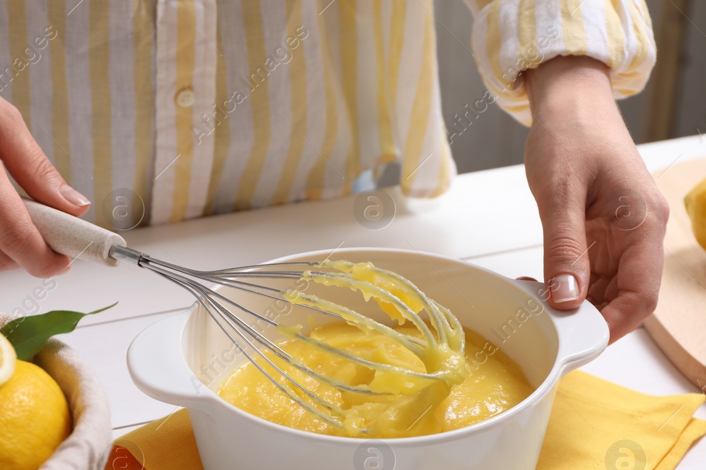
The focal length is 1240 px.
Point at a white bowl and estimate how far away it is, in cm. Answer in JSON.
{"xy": [373, 469], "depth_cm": 57.7}
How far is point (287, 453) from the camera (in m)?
0.586
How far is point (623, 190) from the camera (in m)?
0.720
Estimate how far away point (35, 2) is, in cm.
85.7
